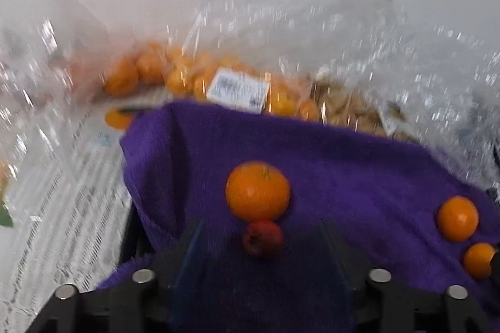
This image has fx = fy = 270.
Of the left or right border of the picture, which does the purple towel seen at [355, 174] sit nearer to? right
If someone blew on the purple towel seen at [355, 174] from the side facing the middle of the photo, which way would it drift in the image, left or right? right
